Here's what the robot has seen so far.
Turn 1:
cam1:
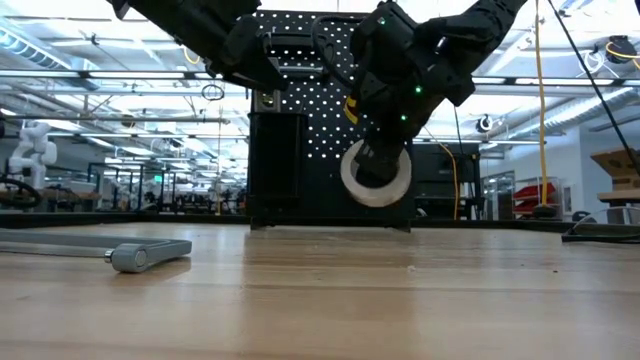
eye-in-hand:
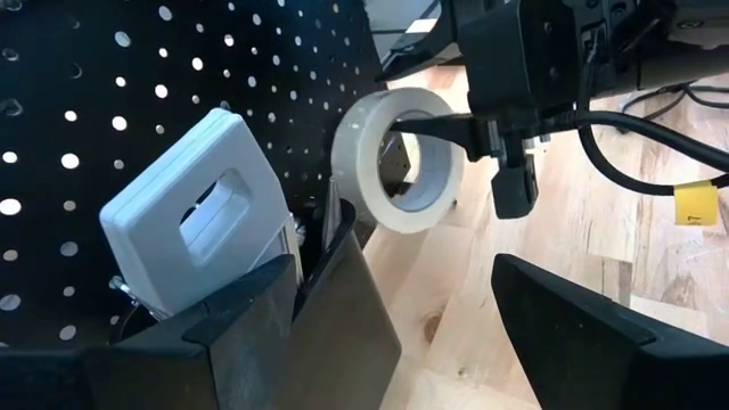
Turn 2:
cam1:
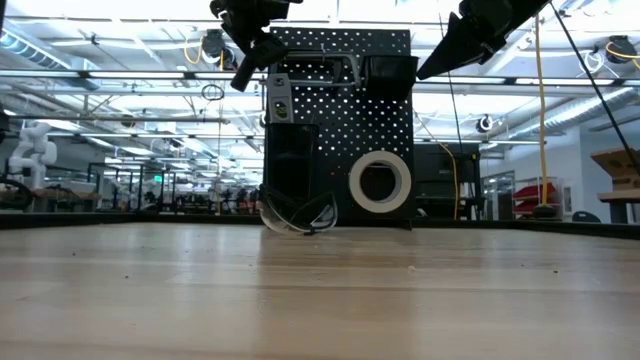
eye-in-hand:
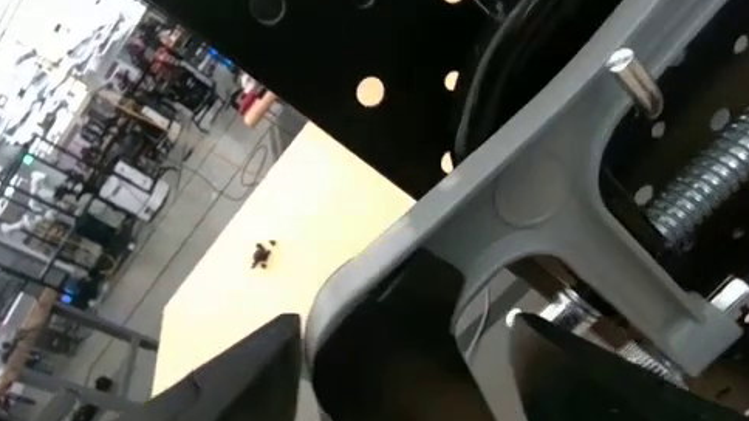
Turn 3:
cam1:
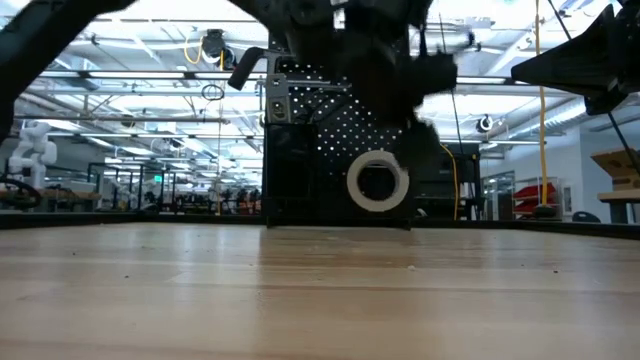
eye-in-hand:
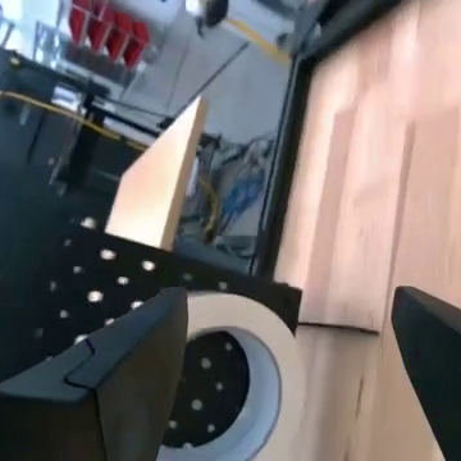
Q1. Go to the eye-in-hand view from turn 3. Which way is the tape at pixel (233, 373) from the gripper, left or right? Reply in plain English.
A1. I'm going with left.

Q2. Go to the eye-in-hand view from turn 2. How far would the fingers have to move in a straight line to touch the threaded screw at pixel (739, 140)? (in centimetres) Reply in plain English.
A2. Around 7.9 cm to the threaded screw at pixel (739, 140).

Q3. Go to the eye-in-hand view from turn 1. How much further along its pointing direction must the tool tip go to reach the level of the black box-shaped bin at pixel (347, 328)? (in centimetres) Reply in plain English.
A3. That'd be 4.7 cm.

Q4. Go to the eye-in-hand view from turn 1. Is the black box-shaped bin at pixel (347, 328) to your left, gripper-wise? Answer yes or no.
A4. Yes.

